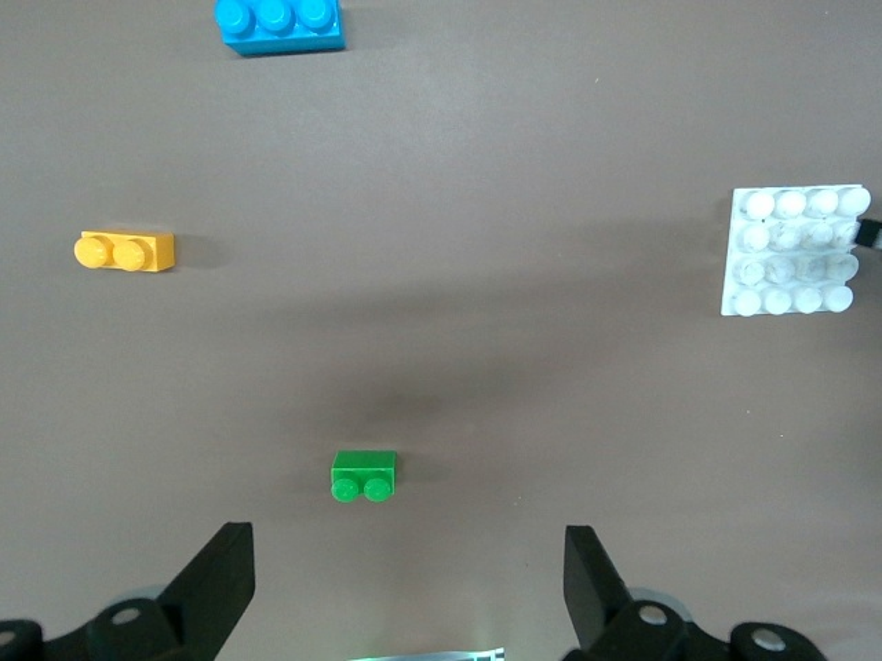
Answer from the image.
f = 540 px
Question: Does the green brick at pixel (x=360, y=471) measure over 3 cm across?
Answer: Yes

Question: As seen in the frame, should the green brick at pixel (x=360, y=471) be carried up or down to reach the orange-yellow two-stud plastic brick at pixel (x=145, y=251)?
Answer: Up

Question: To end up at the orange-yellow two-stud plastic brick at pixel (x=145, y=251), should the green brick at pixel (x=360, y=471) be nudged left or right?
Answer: Left

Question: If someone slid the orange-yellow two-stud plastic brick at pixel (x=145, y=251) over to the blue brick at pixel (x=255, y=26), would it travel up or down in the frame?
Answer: Up

